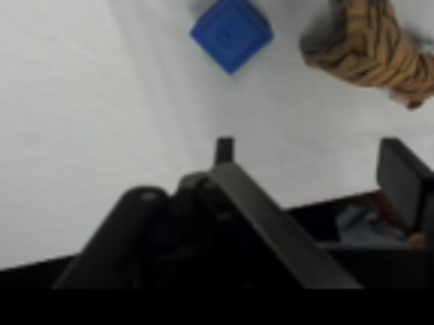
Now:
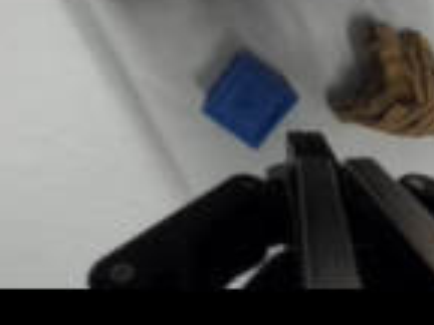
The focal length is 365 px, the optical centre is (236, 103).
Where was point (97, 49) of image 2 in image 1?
out of view
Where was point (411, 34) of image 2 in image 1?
[381, 0]
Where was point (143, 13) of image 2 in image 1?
out of view
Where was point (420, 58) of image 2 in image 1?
[379, 20]
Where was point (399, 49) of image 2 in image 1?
[364, 9]
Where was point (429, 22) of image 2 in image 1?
out of view
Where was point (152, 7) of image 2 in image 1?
out of view
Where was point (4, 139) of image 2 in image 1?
[15, 33]
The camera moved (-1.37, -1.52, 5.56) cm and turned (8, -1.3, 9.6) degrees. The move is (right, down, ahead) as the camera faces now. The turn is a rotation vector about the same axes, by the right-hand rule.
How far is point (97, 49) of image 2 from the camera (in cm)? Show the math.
Match in image 1: out of view, so can't triangulate
Estimated depth: about 31.9 cm
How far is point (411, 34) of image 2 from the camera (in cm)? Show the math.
Match in image 1: (381, 0)
Lens distortion: small
Corrected for the turn = (381, 0) rotated by (-8, 1.3, -9.6) degrees = (371, 30)
Shift in x = 371 - 411 = -40 px
Pixels from centre = 371 - 236 = 135 px
Depth = (focal length * move right - pixels from centre * move ahead) / shift = (365 * (-1.37) - 135 * 5.56) / (-40) = (-500.05 - 750.6) / (-40) = -1250.65 / (-40) = 31.3 cm
